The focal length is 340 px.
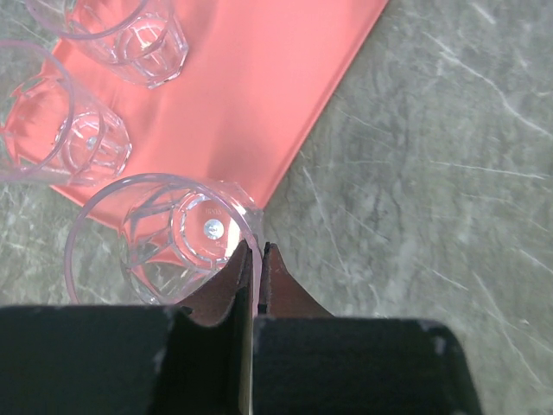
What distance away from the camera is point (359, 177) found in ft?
0.891

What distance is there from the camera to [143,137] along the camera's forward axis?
281 mm

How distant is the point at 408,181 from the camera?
0.884ft

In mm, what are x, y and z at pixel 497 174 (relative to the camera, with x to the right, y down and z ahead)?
(176, -28, 266)

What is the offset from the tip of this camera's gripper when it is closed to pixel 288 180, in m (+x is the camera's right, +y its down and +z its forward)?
(0.016, -0.041, 0.125)

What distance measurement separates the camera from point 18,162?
0.277 metres

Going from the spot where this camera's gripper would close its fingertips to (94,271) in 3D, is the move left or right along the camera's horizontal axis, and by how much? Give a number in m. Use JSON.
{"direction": "left", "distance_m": 0.143}

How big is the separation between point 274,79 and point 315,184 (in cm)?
9.3

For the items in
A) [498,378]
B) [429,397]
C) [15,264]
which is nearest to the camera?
[429,397]

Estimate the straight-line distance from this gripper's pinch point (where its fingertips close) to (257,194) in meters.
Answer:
0.127

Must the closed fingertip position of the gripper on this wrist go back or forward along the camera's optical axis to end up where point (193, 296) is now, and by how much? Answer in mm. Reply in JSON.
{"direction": "back", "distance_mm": 62}

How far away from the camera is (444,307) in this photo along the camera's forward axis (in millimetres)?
261

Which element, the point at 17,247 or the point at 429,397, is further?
the point at 17,247

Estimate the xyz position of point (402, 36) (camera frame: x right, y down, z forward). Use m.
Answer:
(0.105, -0.144, 0.278)

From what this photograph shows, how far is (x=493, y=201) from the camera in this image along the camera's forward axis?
10.42 inches

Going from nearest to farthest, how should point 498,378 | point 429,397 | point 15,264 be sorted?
point 429,397
point 498,378
point 15,264

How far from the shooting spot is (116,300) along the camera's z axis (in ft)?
0.900

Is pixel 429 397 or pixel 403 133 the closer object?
pixel 429 397

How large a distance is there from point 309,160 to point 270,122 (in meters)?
0.044

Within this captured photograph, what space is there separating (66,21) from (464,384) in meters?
0.371

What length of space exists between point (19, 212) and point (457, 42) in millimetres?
394

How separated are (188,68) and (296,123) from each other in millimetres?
103

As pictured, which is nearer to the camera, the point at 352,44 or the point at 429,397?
the point at 429,397

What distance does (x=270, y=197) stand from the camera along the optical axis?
272 millimetres

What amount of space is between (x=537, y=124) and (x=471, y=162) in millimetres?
61

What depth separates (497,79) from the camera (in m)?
0.272

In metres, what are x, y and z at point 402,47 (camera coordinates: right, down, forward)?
(0.105, -0.134, 0.278)
